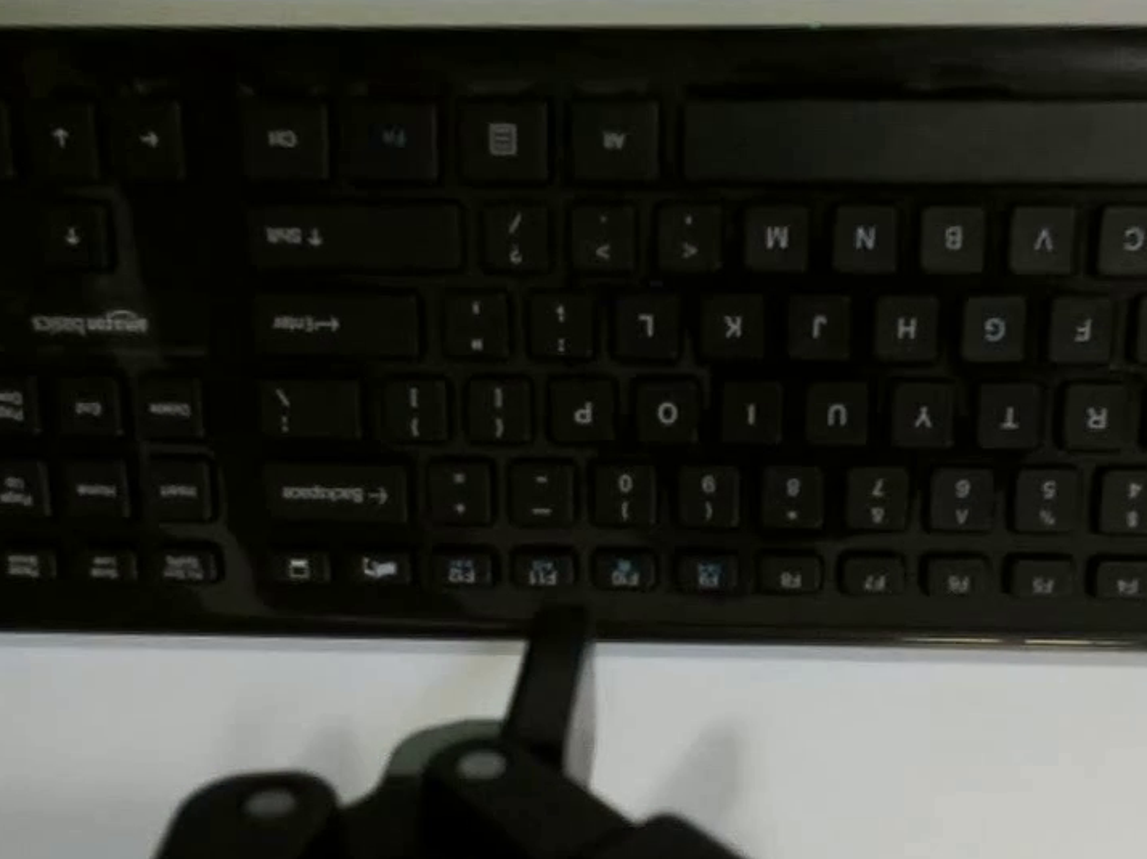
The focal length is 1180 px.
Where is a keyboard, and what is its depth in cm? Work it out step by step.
Location: (805, 334)
Edges: (630, 29), (630, 636)
Span in the image = 636 - 29 = 607 px
Actual span ≈ 13.4 cm
Depth = focal length × actual span / span in the image = 1180 × 13.4 / 607 = 26.0 cm
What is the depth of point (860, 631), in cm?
27.4
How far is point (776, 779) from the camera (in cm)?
30.6
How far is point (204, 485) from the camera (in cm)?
27.2
